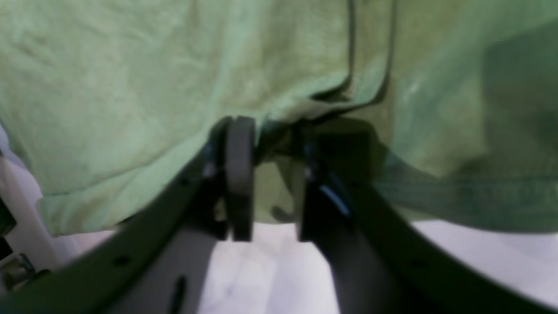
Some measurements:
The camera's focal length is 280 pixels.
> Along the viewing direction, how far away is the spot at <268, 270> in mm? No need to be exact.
200
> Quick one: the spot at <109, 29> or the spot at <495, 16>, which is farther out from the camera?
spot at <109, 29>
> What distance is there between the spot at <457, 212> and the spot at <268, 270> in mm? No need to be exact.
130
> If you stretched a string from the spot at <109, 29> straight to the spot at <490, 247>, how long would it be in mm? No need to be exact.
260
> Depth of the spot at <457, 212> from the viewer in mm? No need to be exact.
114
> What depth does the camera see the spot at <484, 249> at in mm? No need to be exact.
119
